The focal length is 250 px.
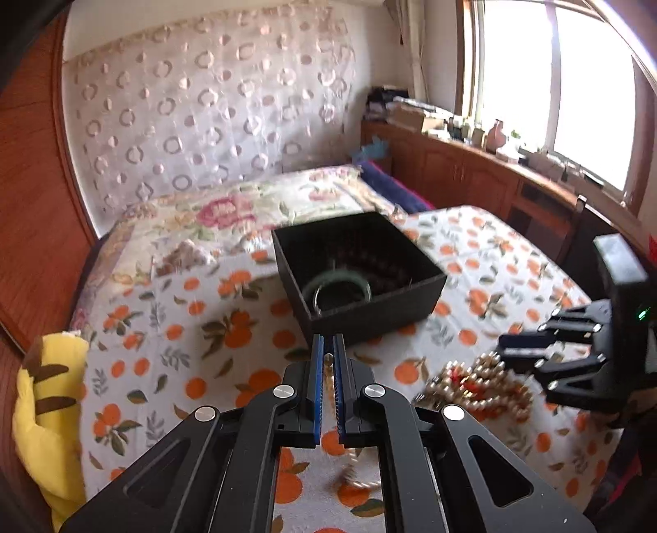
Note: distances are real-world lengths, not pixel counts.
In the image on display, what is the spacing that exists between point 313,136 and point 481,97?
4.788 ft

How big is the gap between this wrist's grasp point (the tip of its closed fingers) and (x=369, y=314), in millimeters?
70

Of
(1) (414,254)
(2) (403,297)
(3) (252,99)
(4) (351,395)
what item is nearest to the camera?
(4) (351,395)

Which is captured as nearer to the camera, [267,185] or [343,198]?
[343,198]

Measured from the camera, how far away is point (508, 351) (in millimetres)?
182

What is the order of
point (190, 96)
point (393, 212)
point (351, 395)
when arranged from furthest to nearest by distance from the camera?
point (190, 96)
point (393, 212)
point (351, 395)

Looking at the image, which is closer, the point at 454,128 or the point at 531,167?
the point at 531,167

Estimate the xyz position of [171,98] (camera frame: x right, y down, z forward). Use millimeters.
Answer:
(-1135, -1310, 1203)

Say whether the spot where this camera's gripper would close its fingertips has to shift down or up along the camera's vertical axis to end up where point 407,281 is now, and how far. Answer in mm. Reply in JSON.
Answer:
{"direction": "up", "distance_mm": 32}

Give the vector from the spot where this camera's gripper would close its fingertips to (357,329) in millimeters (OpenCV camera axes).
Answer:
(24, 6, 70)

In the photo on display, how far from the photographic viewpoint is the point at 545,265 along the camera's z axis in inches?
12.06

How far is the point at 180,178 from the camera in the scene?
163.3cm

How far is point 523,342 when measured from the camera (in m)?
0.18

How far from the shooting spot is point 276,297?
0.26 m

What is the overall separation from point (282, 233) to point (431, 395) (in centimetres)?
21.1

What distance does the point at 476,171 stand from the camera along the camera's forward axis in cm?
117.9

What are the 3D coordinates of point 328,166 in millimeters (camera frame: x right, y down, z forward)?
(4, -1004, 2093)

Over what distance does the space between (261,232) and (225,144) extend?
130.3 centimetres

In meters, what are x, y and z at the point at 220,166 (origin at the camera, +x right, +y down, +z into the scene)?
(-0.851, -0.894, 1.737)

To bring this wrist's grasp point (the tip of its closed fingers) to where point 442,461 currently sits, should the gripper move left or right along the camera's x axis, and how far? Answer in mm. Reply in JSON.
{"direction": "right", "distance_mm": 33}

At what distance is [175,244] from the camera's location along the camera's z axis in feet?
2.69

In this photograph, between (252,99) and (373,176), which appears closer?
(373,176)

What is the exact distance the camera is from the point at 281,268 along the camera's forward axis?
0.821 feet

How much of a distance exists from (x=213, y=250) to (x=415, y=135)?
5.027ft

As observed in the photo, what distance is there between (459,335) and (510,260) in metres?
0.20

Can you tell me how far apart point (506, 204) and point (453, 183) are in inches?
15.41

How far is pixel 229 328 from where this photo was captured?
23.1 cm
